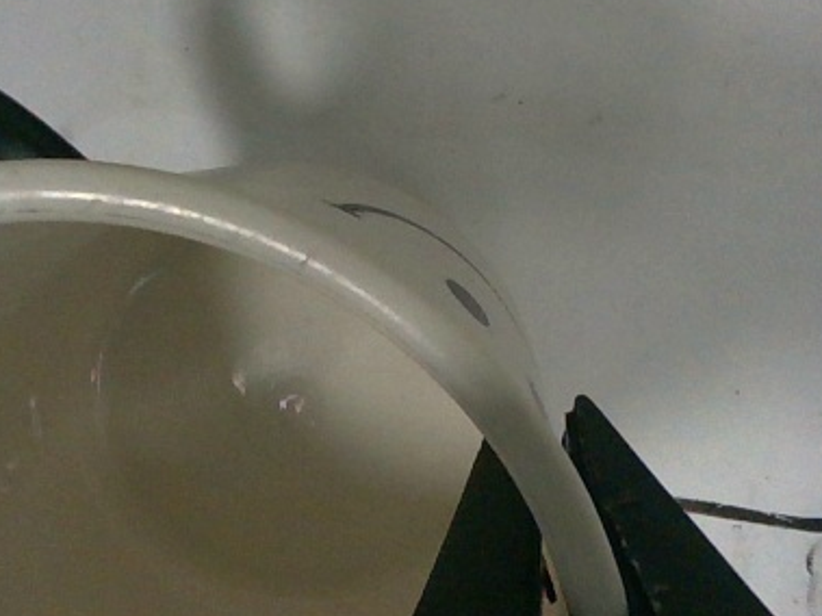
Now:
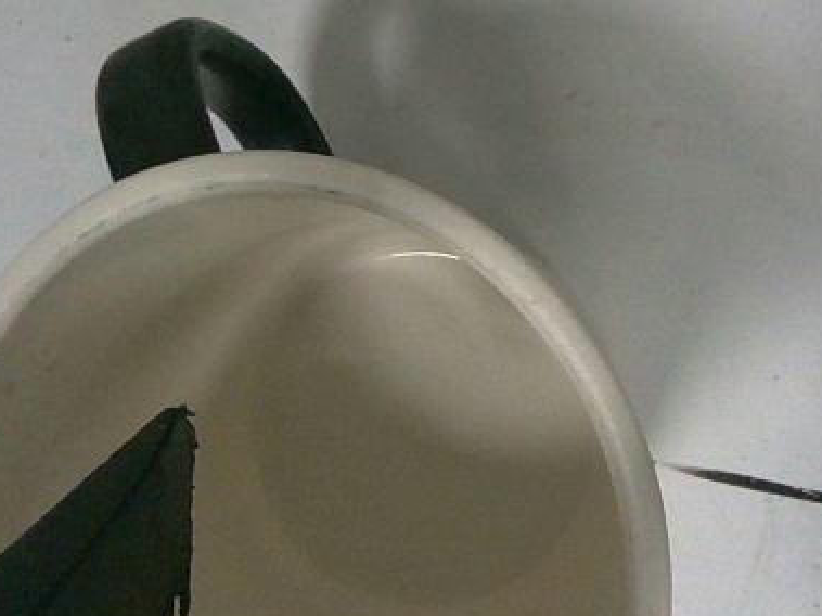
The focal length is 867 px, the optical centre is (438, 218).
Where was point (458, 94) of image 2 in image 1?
[381, 101]
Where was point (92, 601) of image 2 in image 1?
on the gripper
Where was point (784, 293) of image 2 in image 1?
[741, 298]
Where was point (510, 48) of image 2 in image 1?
[434, 49]
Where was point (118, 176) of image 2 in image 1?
moved
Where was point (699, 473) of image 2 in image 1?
hidden
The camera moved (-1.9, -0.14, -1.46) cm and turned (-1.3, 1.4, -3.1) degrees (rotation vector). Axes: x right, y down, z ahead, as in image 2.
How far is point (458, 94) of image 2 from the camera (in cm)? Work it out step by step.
Same point in image 1: (381, 101)
Lens distortion: small
Without the rotation = (381, 101) rotated by (1.3, -1.4, 3.1) degrees = (366, 77)
Parallax in x = 366 − 458 = -92 px
Pixels from centre = 366 − 438 = -72 px
Depth = (focal length × move right − pixels from centre × move ahead) / parallax = (867 × (-1.9) − (-72) × (-1.46)) / (-92) = (-1647.3 − 105.12) / (-92) = -1752.42 / (-92) = 19.0 cm
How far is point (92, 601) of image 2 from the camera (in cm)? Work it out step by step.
Same point in image 1: it moves with the camera, so can't triangulate
Depth ≈ 7.6 cm
